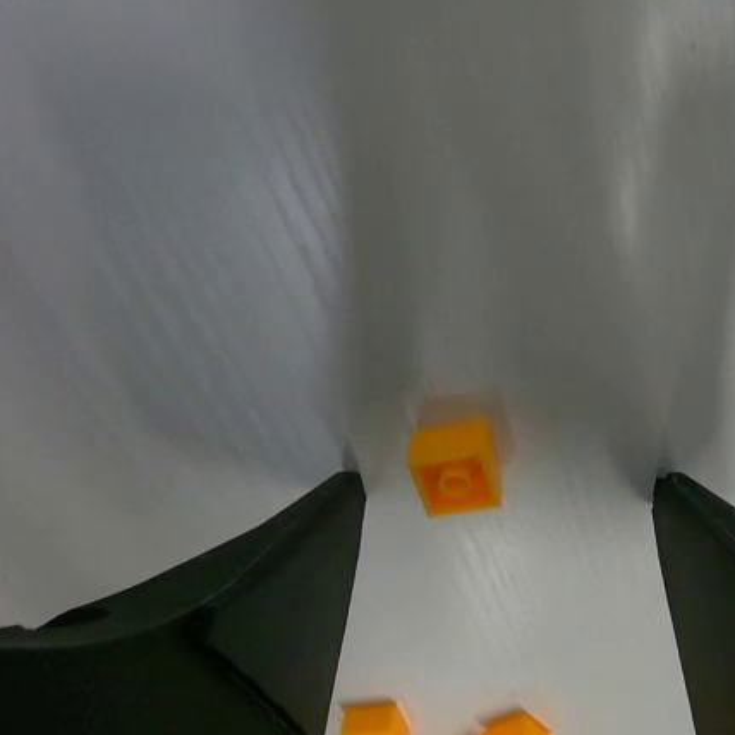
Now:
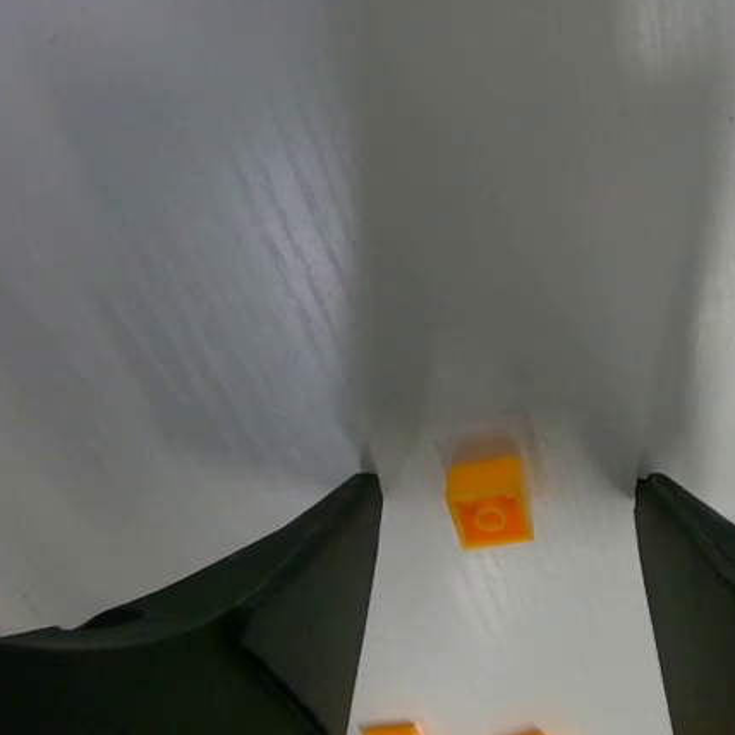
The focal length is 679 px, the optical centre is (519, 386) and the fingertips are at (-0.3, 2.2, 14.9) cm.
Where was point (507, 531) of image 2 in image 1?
[481, 504]
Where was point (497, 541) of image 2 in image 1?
[465, 509]
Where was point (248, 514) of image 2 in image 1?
[232, 507]
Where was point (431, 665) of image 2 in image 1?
[411, 642]
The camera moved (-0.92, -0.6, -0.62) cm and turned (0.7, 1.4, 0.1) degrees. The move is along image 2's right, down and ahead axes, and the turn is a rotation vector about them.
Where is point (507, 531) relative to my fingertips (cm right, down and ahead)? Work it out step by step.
Match in image 1: (481, 504)
Lens distortion: small
Without the rotation = (481, 504) rotated by (-0.7, -1.4, -0.1) degrees = (464, 513)
Shift in x = 464 - 507 = -43 px
Pixels from centre = 464 - 519 = -55 px
Depth = (focal length * move right - pixels from centre * move ahead) / shift = (679 * (-0.92) - (-55) * (-0.62)) / (-43) = (-624.68 - 34.1) / (-43) = -658.78 / (-43) = 15.3 cm
Right of the camera = (x - centre x) * depth / focal length = (507 - 519) * 15.3 / 679 = -0.3 cm
Down from the camera = (y - centre y) * depth / focal length = (531 - 386) * 15.3 / 679 = 3.3 cm
Offset = (right, down, depth) - fingertips = (-0.3, 3.3, 15.3) - (-0.3, 2.2, 14.9) = (0.0, 1.1, 0.4) cm
Is that point where the fingertips would close? maybe
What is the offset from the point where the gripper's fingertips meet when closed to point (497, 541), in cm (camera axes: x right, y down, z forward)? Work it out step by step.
Match in image 1: (465, 509)
Lens distortion: small
Without the rotation = (465, 509) rotated by (-0.7, -1.4, -0.1) degrees = (448, 518)
Shift in x = 448 - 497 = -49 px
Pixels from centre = 448 - 519 = -71 px
Depth = (focal length * move right - pixels from centre * move ahead) / shift = (679 * (-0.92) - (-71) * (-0.62)) / (-49) = (-624.68 - 44.02) / (-49) = -668.7 / (-49) = 13.6 cm
Right of the camera = (x - centre x) * depth / focal length = (497 - 519) * 13.6 / 679 = -0.4 cm
Down from the camera = (y - centre y) * depth / focal length = (541 - 386) * 13.6 / 679 = 3.1 cm
Offset = (right, down, depth) - fingertips = (-0.4, 3.1, 13.6) - (-0.3, 2.2, 14.9) = (-0.1, 0.9, -1.3) cm
Is that point where the fingertips would close? yes
